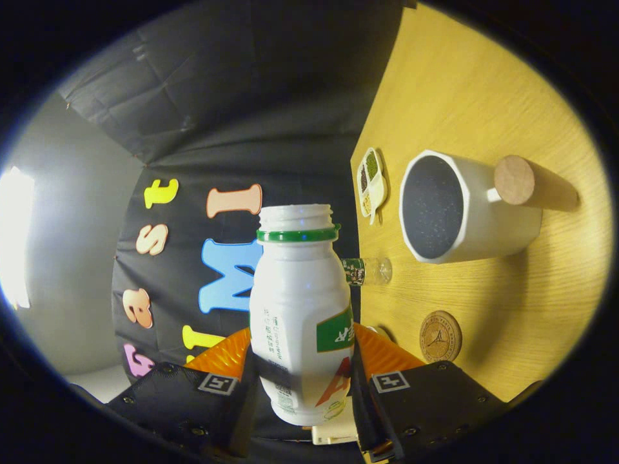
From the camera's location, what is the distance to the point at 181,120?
75.9cm

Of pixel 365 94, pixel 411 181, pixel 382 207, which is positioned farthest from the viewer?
pixel 365 94

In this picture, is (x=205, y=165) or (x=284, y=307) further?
(x=205, y=165)

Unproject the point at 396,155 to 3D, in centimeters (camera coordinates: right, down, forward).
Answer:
(19.3, -19.6, 41.4)

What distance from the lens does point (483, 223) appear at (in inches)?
3.74

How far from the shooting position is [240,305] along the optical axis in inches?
31.70

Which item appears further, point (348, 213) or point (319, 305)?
point (348, 213)

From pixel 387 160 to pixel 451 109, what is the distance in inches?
9.96

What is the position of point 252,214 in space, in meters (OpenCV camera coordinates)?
(-0.266, -0.096, 0.960)

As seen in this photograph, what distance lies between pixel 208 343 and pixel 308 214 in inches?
38.24

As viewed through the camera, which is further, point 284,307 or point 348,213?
point 348,213

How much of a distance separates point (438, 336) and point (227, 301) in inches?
32.08

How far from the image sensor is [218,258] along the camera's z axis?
88.5 cm

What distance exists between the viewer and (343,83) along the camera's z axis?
0.61 meters

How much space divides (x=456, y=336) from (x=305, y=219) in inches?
10.55

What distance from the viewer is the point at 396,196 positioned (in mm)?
422

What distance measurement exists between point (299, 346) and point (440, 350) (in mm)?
264

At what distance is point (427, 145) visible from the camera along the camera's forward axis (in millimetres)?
301

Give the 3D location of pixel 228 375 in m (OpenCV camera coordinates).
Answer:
(-0.036, 0.072, 0.067)

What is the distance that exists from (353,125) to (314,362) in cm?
104.1

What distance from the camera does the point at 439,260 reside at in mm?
125

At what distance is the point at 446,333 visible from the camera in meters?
0.21

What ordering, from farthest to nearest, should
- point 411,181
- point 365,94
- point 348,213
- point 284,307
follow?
1. point 348,213
2. point 365,94
3. point 411,181
4. point 284,307
